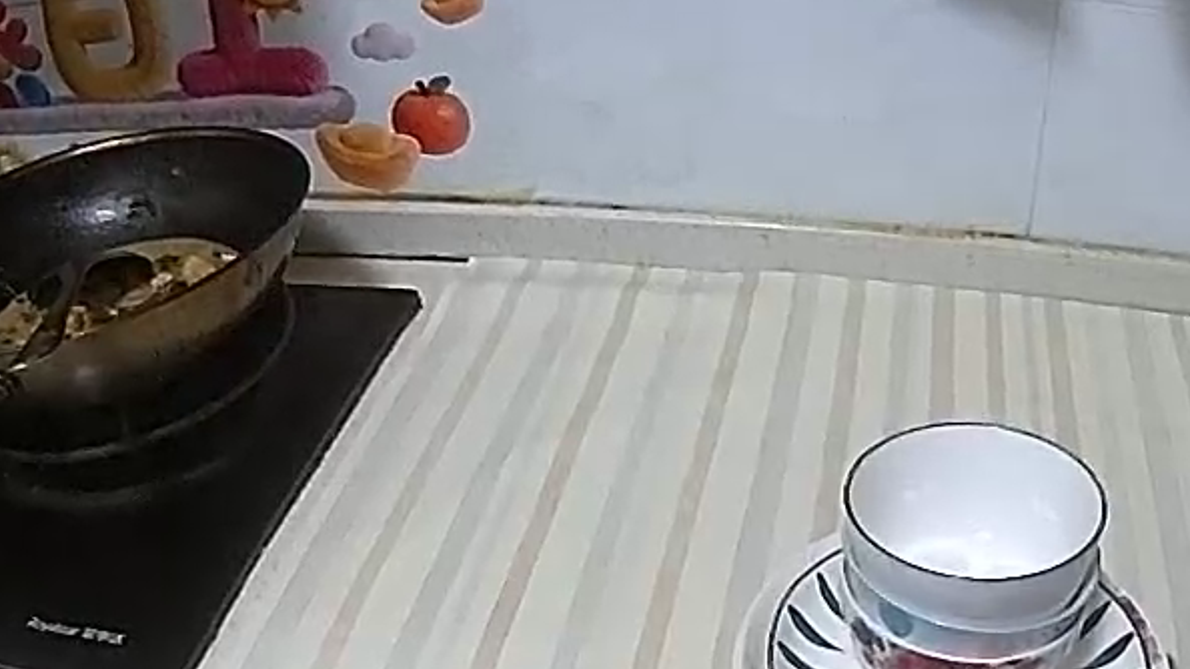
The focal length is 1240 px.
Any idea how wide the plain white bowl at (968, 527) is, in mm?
Around 119 mm across.
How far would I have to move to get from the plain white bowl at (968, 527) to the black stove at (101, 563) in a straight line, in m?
They're about 0.518 m apart.
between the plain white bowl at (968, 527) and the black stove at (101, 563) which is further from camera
The black stove, it's more distant.
